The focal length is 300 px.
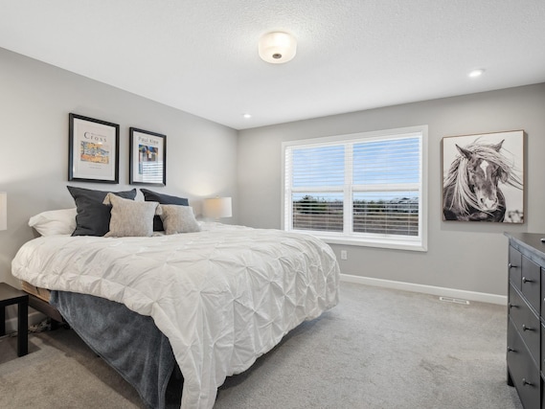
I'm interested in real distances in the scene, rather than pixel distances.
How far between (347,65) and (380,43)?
42 centimetres

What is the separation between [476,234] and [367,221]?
4.08ft

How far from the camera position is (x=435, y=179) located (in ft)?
12.1

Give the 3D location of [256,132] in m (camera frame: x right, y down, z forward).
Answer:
(-0.28, -1.21, 5.00)

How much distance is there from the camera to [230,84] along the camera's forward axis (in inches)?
125

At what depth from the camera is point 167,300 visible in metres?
1.36

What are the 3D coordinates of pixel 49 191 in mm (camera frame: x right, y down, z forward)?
(-2080, -125, 2681)

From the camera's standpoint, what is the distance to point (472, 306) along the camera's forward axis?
329cm

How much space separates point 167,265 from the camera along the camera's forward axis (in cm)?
150

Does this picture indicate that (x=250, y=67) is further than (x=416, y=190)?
No

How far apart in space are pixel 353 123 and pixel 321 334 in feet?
9.50

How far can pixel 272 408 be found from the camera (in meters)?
1.57

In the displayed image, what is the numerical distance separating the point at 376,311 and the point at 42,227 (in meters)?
3.18

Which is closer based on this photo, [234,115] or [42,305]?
[42,305]

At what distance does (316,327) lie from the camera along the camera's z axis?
2639 mm

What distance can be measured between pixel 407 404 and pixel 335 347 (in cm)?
68

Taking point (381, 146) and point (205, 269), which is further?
point (381, 146)

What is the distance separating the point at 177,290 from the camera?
1.38 m

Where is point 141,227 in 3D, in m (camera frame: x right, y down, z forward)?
(-1.14, 0.20, 2.54)

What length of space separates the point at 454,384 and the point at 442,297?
6.35 ft

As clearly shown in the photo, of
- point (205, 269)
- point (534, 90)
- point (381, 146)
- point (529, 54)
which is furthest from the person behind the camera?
point (381, 146)

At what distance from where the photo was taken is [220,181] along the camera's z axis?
4787 mm

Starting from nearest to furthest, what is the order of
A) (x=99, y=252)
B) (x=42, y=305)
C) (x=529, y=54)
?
(x=99, y=252)
(x=42, y=305)
(x=529, y=54)
